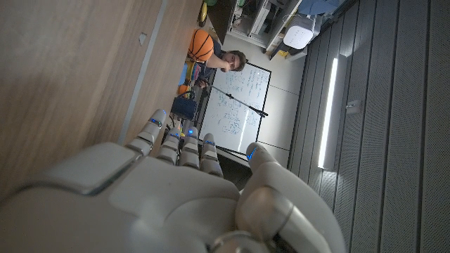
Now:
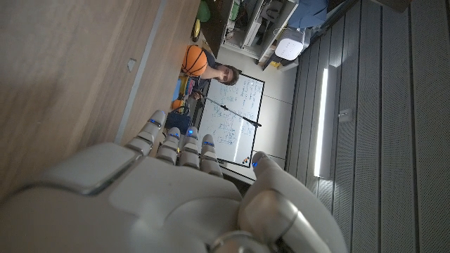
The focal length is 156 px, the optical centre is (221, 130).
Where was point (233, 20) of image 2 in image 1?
[241, 6]
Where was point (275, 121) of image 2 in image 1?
[280, 112]
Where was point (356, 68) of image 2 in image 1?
[368, 58]
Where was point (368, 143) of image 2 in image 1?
[376, 135]
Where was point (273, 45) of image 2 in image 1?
[282, 33]
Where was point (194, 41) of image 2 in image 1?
[201, 26]
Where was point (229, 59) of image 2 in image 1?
[236, 47]
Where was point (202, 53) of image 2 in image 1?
[209, 37]
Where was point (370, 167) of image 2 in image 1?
[375, 159]
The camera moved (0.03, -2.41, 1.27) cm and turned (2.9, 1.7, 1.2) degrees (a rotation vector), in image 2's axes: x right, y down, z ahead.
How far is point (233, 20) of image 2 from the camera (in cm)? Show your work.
Same point in image 1: (241, 6)
Lens distortion: small, but non-square pixels can throw off triangulation
Depth: about 201.0 cm
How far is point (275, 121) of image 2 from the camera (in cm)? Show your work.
Same point in image 1: (280, 112)
Lens distortion: small
With the camera's turn undone = (280, 112) rotated by (-2.9, -1.7, -1.2) degrees = (274, 119)
Parallax in y = 119 - 121 = -2 px, too small to triangulate
Depth: about 251.8 cm
